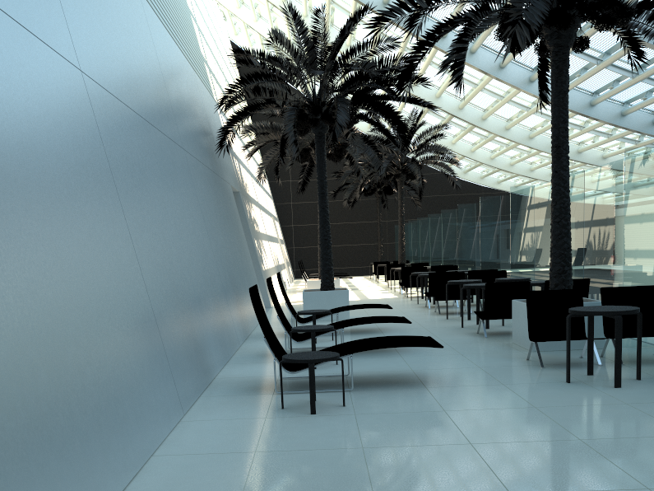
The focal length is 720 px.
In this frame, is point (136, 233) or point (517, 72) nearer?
point (136, 233)

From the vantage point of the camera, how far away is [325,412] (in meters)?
6.60

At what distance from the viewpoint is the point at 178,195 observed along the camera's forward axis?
9.97 meters

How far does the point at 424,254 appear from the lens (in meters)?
29.7

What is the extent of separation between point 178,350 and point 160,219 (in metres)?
1.77

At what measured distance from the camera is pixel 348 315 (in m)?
15.5

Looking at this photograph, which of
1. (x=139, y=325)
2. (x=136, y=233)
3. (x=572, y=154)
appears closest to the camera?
(x=139, y=325)

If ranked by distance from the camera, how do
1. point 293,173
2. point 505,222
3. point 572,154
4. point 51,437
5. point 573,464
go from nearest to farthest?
point 51,437
point 573,464
point 505,222
point 572,154
point 293,173

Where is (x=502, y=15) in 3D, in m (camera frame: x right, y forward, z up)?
(2.35, 10.37, 3.05)

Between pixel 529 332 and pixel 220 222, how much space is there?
6682mm

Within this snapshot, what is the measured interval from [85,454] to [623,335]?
7163 millimetres

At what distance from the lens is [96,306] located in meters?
5.09

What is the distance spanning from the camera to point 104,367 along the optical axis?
4843 millimetres

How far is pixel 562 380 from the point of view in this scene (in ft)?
25.4

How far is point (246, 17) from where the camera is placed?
34180 mm

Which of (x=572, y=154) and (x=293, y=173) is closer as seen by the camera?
(x=572, y=154)

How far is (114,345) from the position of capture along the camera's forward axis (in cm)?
523

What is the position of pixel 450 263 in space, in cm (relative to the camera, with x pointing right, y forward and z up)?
(406, 2406, -62)

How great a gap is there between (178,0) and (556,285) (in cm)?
1193

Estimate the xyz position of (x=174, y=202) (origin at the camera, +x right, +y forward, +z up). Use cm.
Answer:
(-199, 950, 56)

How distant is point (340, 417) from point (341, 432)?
0.57 metres

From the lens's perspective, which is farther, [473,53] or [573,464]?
[473,53]

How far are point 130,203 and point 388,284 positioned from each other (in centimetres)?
2076
